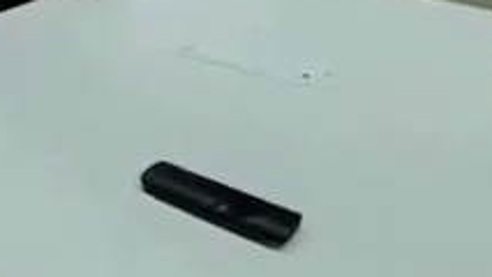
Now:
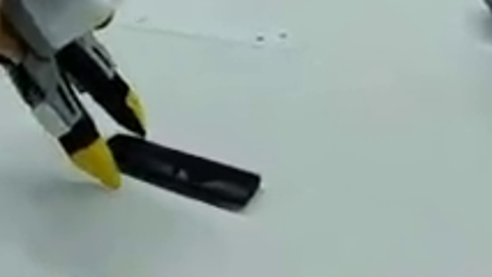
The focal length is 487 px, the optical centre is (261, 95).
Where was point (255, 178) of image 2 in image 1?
[296, 217]
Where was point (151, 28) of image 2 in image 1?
[195, 57]
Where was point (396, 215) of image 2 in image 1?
[434, 264]
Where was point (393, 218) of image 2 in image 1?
[432, 266]
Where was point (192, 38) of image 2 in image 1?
[238, 69]
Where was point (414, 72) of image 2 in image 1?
[457, 120]
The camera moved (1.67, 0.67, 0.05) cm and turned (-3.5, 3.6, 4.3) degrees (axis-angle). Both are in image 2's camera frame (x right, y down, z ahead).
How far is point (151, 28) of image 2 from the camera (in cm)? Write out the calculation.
Same point in image 1: (195, 57)
Lens distortion: small
Without the rotation = (195, 57) rotated by (3.5, -3.6, -4.3) degrees = (159, 33)
Shift in x = 159 − 151 = 8 px, too small to triangulate
Depth ≈ 70.8 cm
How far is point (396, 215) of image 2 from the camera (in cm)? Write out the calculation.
Same point in image 1: (434, 264)
Lens distortion: too large to triangulate
Depth ≈ 36.7 cm
